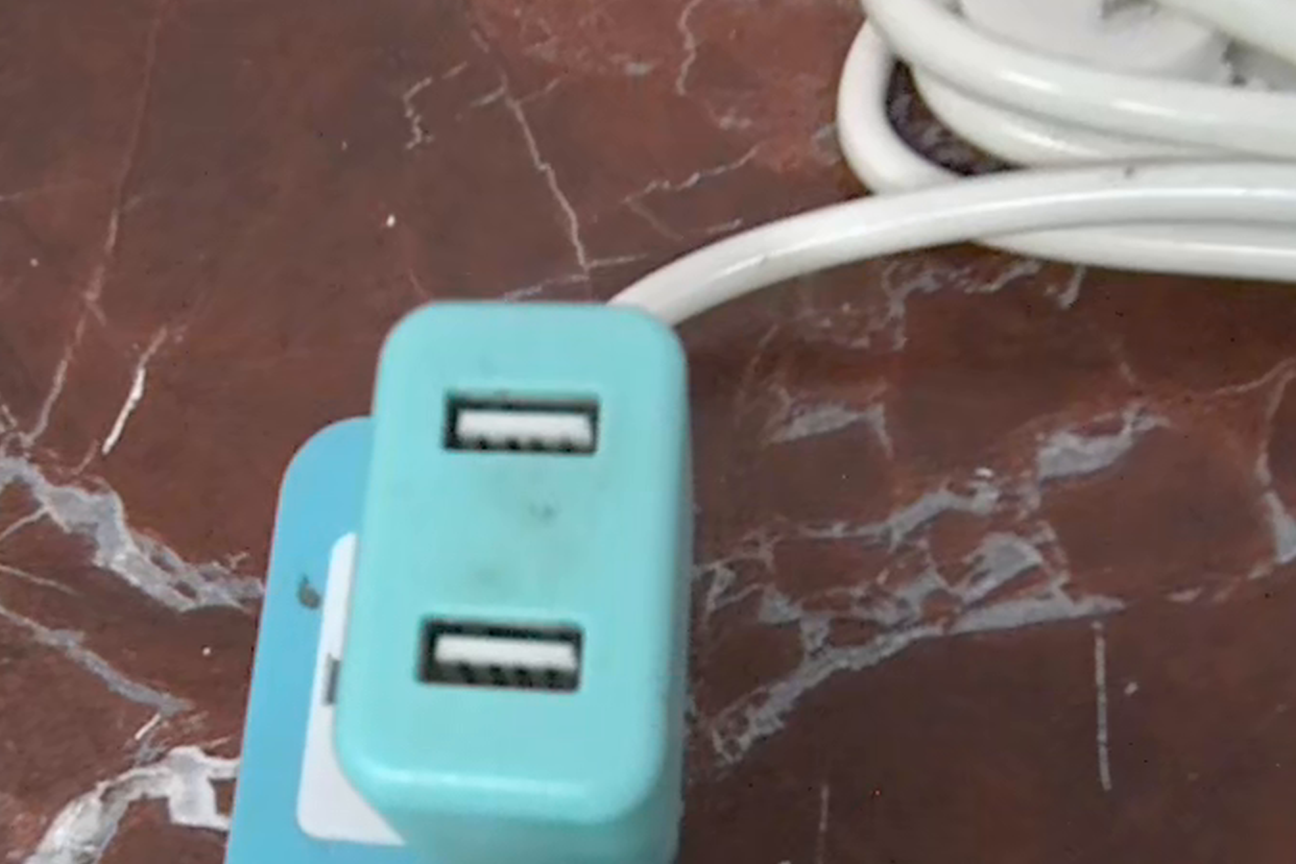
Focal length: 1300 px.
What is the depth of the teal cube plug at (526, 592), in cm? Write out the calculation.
Physical span: about 2.5 cm
Edges: (355, 584), (683, 601)
Apparent span = sqrt((683 - 355)^2 + (601 - 584)^2) = 328 px
Depth = focal length * physical span / apparent span = 1300 * 2.5 / 328 = 9.9 cm
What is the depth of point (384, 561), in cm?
10.1
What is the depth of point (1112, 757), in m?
0.167
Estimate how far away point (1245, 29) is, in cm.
16.3
